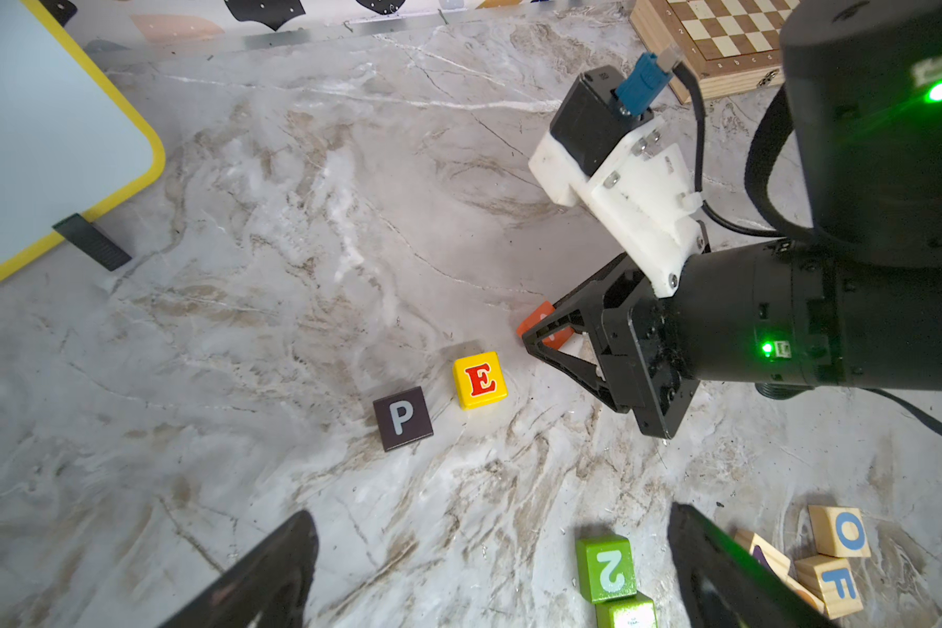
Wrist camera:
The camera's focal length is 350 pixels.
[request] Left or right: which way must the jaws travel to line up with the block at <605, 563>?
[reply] Easy: right.
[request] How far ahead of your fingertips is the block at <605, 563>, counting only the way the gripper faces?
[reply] Roughly 6.5 cm ahead of the tips.
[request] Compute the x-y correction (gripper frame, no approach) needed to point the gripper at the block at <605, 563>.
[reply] It's 6.5 cm to the right and 12.5 cm down.
